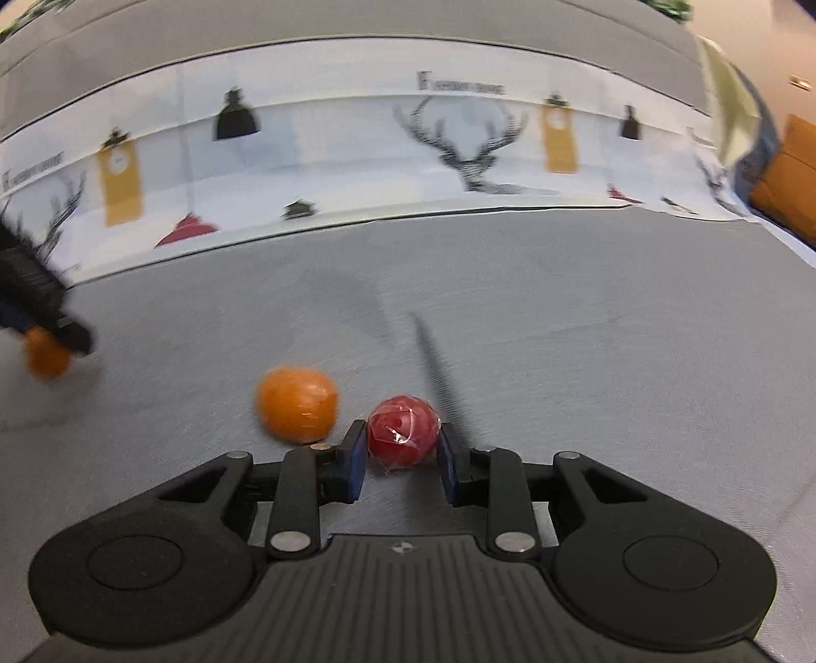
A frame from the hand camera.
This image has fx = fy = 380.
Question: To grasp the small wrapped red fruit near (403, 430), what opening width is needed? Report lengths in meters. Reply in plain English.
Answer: The small wrapped red fruit near (403, 430) measures 0.025 meters across.

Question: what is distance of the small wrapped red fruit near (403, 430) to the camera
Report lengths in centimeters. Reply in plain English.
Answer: From where the picture was taken, the small wrapped red fruit near (403, 430) is about 12.8 centimeters away.

